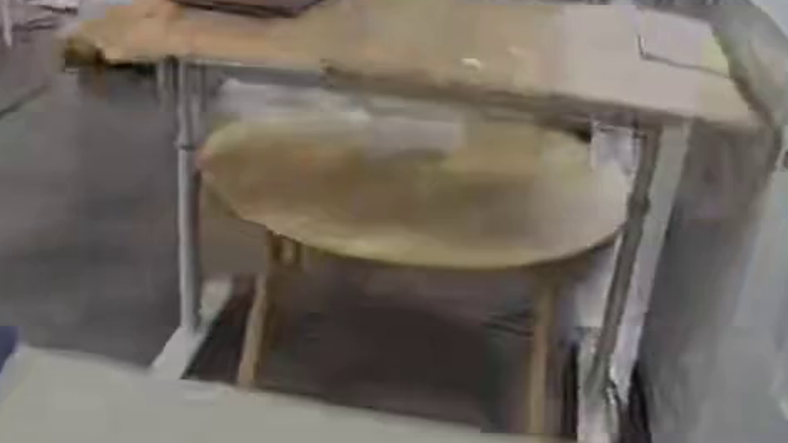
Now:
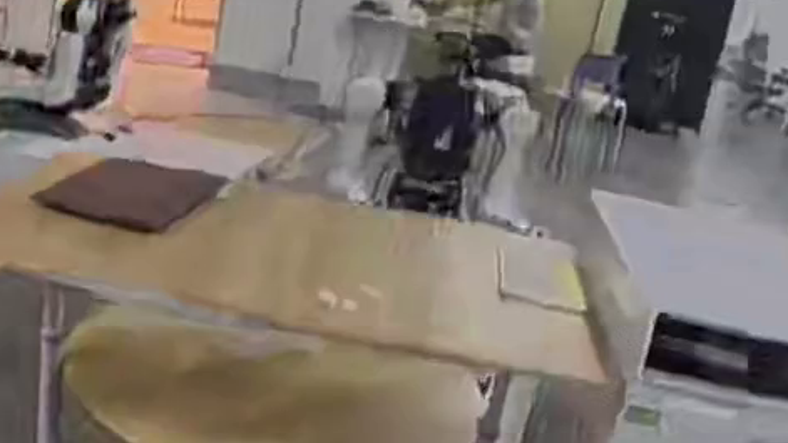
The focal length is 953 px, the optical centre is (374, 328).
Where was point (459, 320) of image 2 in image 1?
[604, 81]
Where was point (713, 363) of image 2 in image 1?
out of view
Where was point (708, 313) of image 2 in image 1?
out of view
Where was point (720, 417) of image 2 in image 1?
out of view
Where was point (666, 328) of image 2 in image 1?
out of view
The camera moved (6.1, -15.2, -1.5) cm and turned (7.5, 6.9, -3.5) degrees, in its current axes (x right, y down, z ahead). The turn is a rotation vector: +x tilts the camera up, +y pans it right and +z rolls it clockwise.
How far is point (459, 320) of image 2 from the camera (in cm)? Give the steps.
Same point in image 1: (604, 81)
Lens distortion: too large to triangulate
Estimated depth ≈ 136.0 cm
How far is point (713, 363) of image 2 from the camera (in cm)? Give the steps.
Same point in image 1: out of view, so can't triangulate
Estimated depth ≈ 123.2 cm
